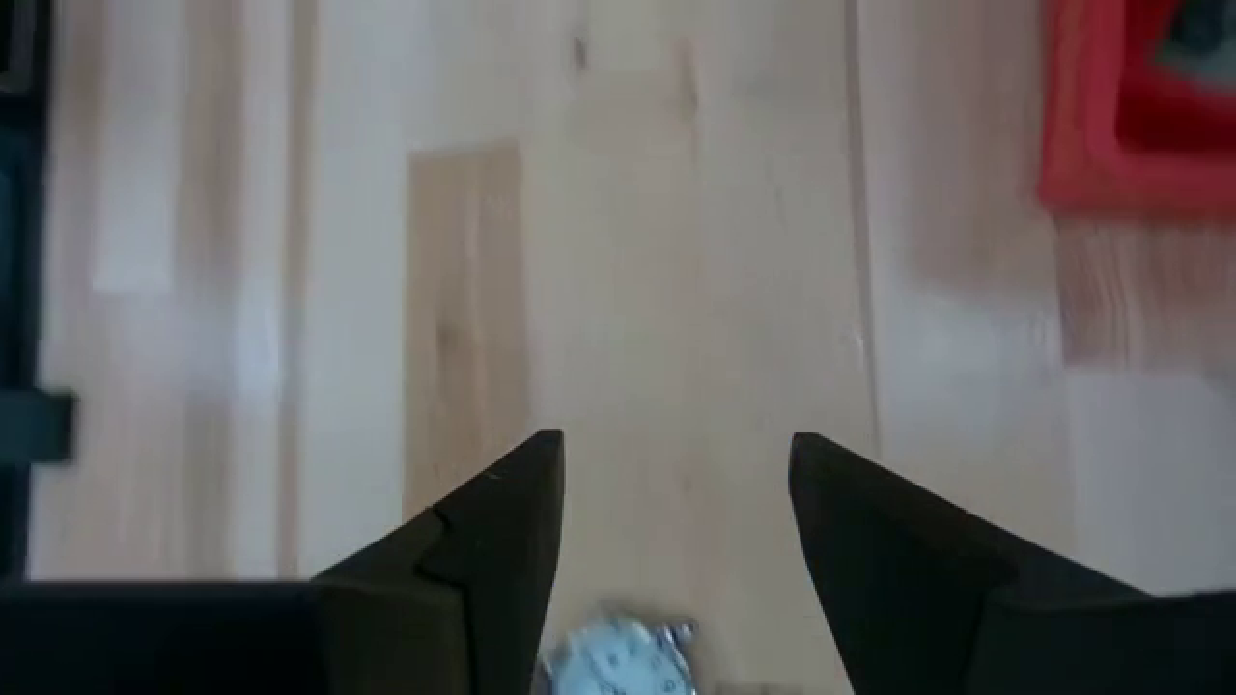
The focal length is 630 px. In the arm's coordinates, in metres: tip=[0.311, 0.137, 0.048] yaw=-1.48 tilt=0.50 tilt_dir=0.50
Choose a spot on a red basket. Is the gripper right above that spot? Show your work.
Red basket: at (1140, 134)
Spot straight below the gripper: (708, 443)
Error right in the picture ≈ 0.102 m
Error up in the picture ≈ 0.072 m
Picture right, in the arm's axes = (cos(yaw), sin(yaw)) = (cos(-1.48), sin(-1.48)) = (0.091, -0.996)
Picture up, in the arm's axes = (-sin(yaw), cos(yaw)) = (0.996, 0.091)
Move = error right * picture right + error up * picture up = 0.102 * (0.091, -0.996) + 0.072 * (0.996, 0.091) = (0.081, -0.095) m
Goal = tip + move = (0.311, 0.137) + (0.081, -0.095) = (0.392, 0.042) m
Distance to move = sqrt(0.081^2 + (-0.095)^2) = 0.125 m
Lined up (within 0.02 m)? 0.125 >= 0.02, so no
